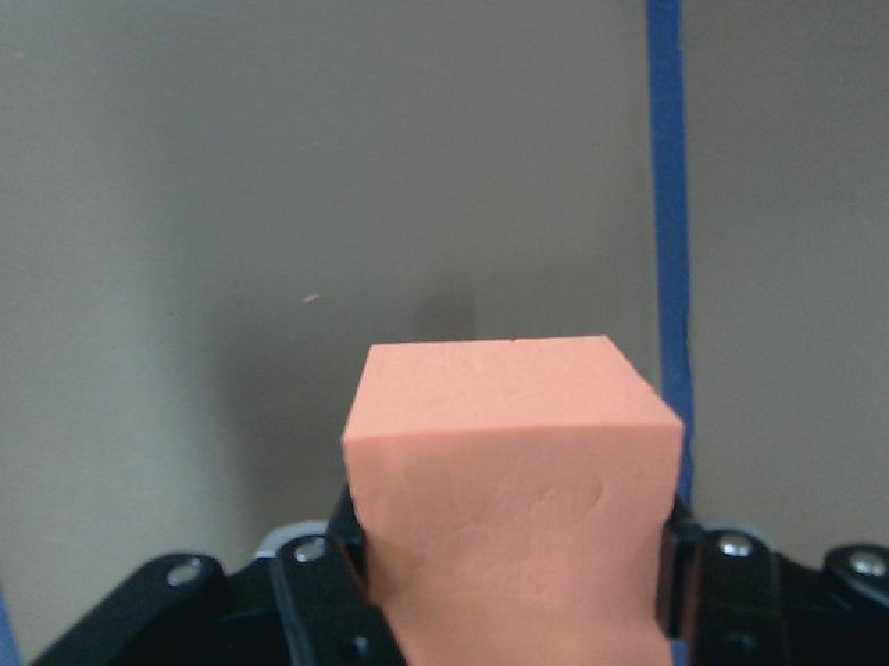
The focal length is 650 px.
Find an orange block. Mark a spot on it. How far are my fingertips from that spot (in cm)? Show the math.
Where the fingertips would meet: pixel (502, 488), depth ≈ 15.9 cm
Orange block: pixel (514, 464), depth ≈ 11.2 cm
Ahead = object depth − fingertip depth = 11.2 − 15.9 = -4.7 cm
Right of the fingertips ≈ -0.1 cm
Down from the fingertips ≈ -1.6 cm
Distance = √(ahead² + right² + down²) = √((-4.7)² + (-0.1)² + (-1.6)²) = 5.0 cm
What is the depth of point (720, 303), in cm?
19.6
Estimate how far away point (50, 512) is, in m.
0.208
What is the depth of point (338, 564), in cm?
10.4
